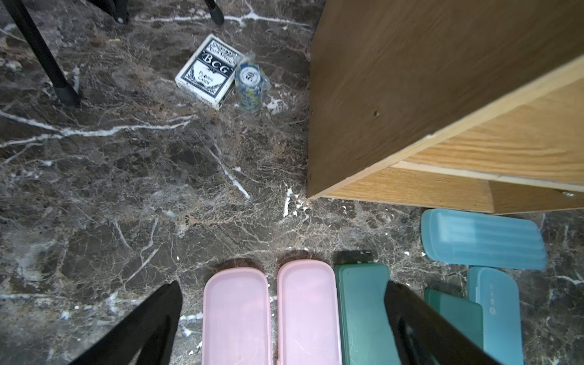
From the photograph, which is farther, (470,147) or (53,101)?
(53,101)

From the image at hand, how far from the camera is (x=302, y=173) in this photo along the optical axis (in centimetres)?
30.9

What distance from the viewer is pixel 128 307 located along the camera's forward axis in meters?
0.23

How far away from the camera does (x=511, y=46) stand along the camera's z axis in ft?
0.23

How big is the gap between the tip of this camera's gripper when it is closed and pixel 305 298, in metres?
0.18

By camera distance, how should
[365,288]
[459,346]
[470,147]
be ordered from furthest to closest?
[365,288], [470,147], [459,346]

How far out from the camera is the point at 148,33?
315 mm

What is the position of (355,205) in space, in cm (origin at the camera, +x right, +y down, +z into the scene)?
(10.5, 4.0, 31.3)

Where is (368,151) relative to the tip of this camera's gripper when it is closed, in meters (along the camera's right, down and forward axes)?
(0.061, -0.069, 0.058)

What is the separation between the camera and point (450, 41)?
0.10 meters

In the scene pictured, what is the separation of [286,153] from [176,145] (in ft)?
0.51

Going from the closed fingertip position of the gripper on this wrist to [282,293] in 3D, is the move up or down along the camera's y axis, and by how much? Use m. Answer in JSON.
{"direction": "down", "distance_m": 0.080}

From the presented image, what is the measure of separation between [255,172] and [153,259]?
159 millimetres

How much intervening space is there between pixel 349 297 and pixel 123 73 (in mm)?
419

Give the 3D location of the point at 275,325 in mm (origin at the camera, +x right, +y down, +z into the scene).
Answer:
(-15, 172, 255)

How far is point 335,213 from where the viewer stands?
0.30 m

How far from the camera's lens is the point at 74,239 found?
23.4 cm

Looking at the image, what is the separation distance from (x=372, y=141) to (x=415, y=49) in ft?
0.18

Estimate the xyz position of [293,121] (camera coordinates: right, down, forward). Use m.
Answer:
(0.009, -0.083, 0.327)

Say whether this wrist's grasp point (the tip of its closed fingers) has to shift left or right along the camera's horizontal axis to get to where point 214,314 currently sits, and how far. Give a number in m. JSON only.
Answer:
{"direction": "left", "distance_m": 0.081}

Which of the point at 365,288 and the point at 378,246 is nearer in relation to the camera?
the point at 365,288

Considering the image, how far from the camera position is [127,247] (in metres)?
0.24

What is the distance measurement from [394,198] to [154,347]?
312 mm

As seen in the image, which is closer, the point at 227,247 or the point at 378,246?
the point at 227,247

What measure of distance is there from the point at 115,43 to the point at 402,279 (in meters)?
0.53

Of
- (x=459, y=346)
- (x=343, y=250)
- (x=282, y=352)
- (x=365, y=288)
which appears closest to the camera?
(x=459, y=346)

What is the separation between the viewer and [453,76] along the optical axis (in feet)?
0.30
